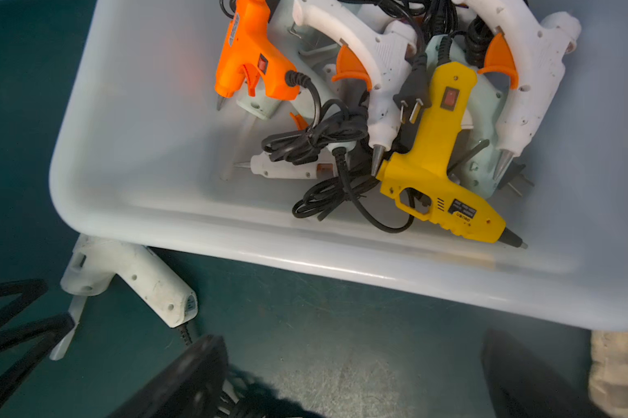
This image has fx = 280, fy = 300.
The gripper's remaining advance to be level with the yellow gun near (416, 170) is 0.14 meters.
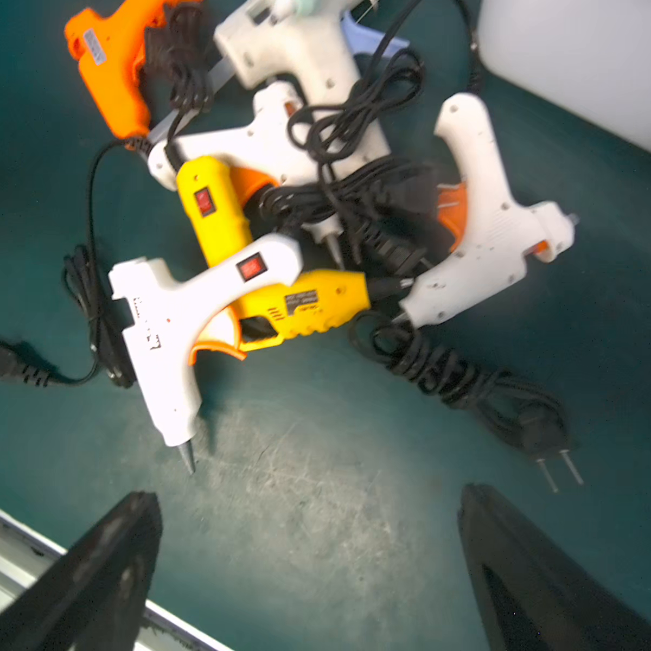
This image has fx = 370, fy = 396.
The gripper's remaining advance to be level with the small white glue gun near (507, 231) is 0.15 meters.
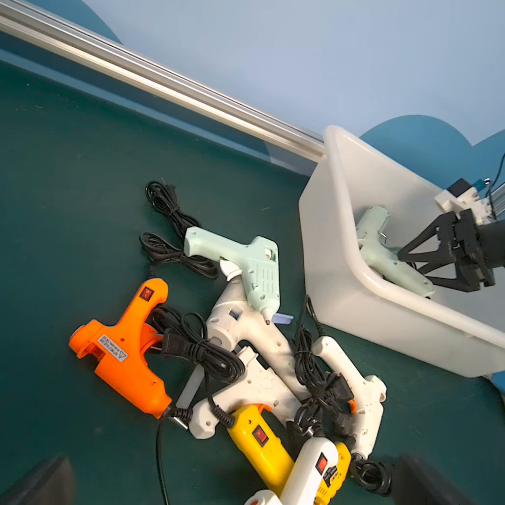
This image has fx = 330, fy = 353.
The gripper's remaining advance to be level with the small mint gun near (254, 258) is 0.26 meters.
